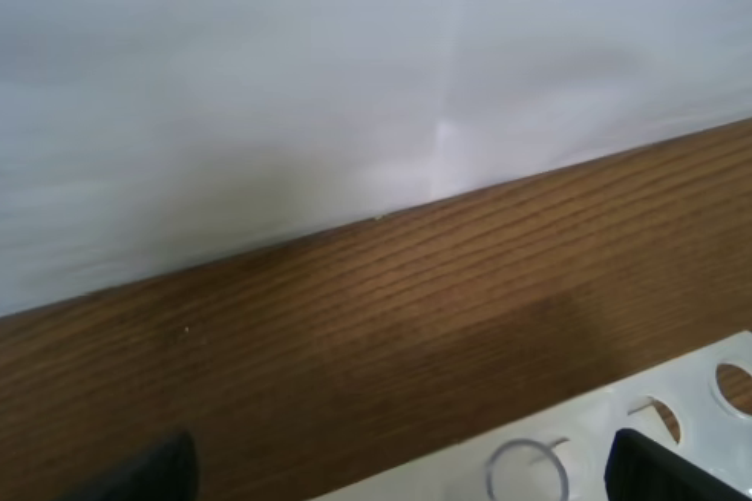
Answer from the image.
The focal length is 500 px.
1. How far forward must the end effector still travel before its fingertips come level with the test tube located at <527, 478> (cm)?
2.9 cm
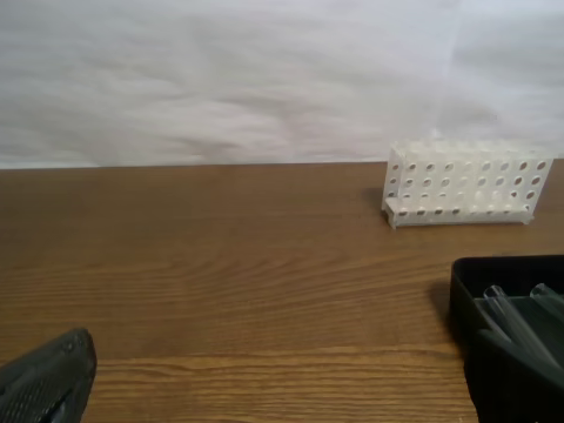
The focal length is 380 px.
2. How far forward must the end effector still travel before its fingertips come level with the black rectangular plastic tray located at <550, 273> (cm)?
23.4 cm
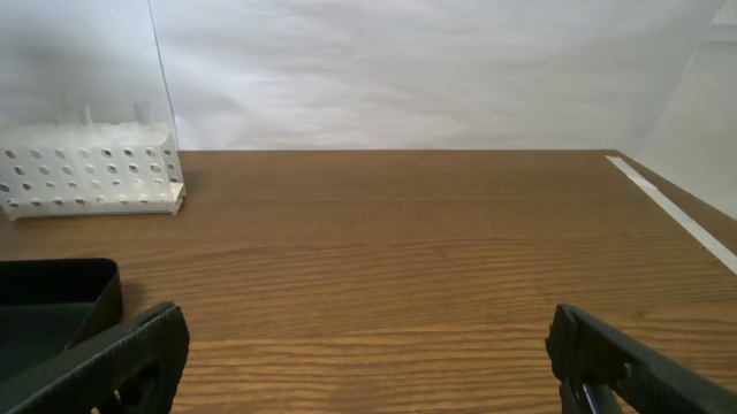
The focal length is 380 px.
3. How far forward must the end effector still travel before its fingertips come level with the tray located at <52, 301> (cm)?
16.6 cm
